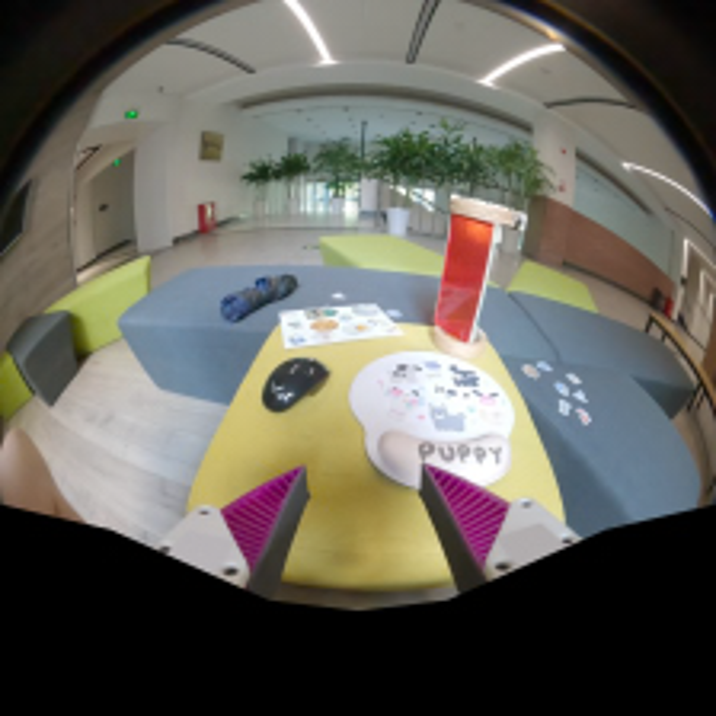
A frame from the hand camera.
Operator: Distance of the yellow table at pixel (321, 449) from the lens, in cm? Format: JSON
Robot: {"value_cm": 28.7}
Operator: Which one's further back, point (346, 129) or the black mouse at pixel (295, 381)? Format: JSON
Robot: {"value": "point (346, 129)"}
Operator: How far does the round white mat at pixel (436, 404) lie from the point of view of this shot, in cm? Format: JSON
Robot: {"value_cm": 34.4}
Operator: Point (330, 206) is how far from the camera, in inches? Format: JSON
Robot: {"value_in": 220.1}
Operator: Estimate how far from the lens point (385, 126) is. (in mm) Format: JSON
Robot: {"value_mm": 4402}
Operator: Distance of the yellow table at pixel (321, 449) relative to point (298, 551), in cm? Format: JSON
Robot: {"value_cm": 11.8}
